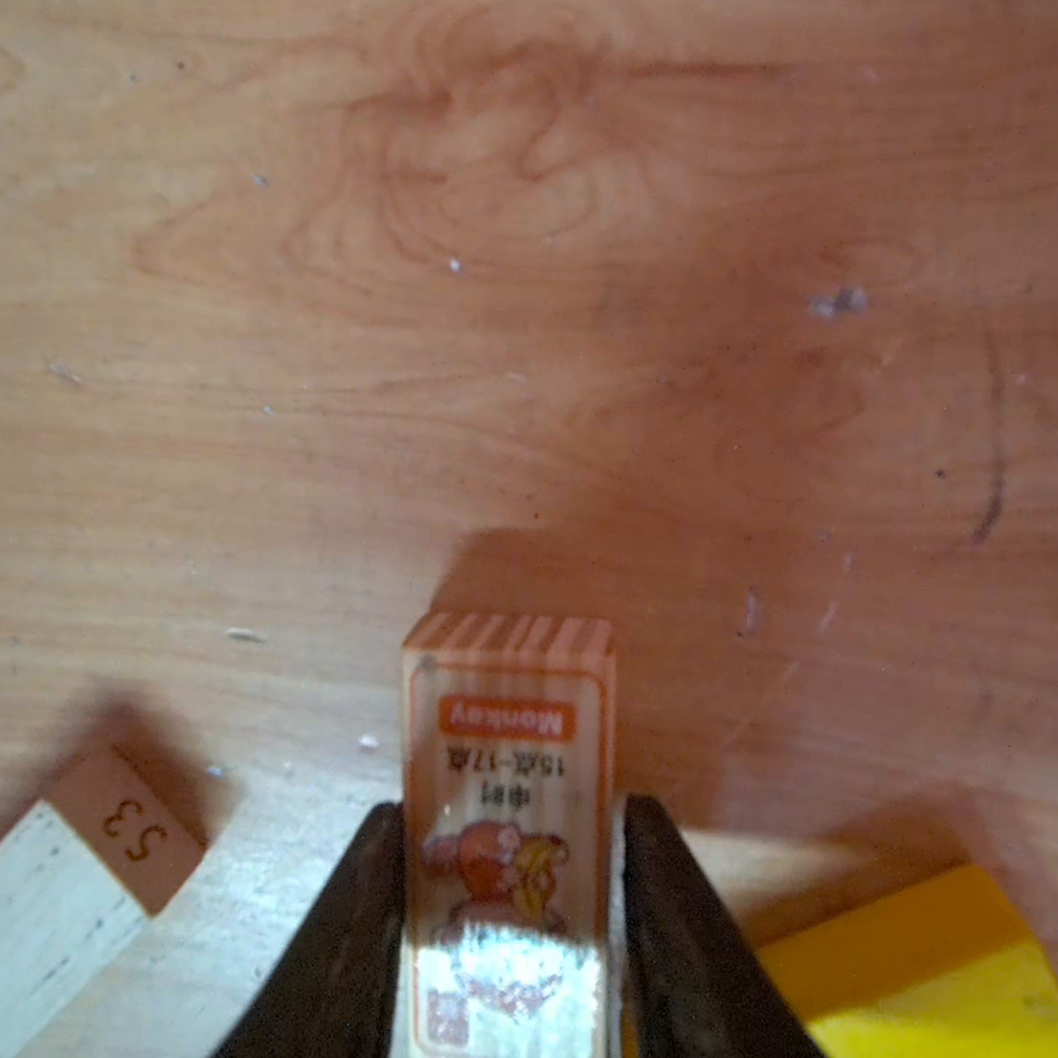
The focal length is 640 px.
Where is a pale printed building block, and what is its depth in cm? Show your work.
Location: (506, 755)
Edge pixels: (408, 835), (610, 835)
Apparent size = 610 - 408 = 202 px
Physical size ~ 2.8 cm
Distance = focal length * physical size / apparent size = 640 * 2.8 / 202 = 8.9 cm
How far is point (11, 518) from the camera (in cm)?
11.1
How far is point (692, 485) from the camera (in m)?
0.096
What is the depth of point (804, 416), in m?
0.093
